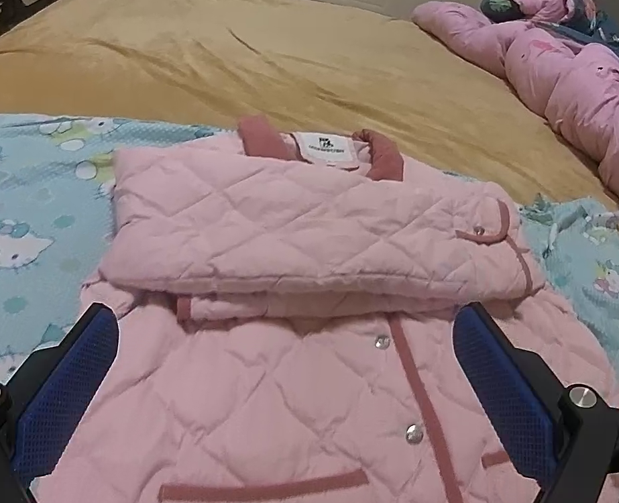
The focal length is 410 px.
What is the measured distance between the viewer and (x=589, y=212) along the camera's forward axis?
692 millimetres

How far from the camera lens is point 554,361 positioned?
14.93 inches

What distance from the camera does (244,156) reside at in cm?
45.5

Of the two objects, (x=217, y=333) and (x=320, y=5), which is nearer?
(x=217, y=333)

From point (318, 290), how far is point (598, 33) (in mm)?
1634

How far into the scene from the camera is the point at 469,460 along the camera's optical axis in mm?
290

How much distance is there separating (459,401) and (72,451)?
308 millimetres

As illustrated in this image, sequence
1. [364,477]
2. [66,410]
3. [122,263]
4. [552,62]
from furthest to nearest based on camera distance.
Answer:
[552,62] > [122,263] > [364,477] > [66,410]

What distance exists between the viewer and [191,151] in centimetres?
43.7

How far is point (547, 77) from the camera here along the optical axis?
1002 millimetres

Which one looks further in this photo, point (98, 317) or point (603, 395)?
point (603, 395)

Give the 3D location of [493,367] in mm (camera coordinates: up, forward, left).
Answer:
(-30, 93, -46)

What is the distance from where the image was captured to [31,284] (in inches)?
13.28

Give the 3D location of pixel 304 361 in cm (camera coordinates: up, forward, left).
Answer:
(-9.4, 34.2, 0.3)

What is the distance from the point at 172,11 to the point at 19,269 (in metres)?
1.040

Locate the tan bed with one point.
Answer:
(284, 58)

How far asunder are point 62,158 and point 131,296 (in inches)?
10.65

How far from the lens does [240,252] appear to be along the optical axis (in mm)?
351
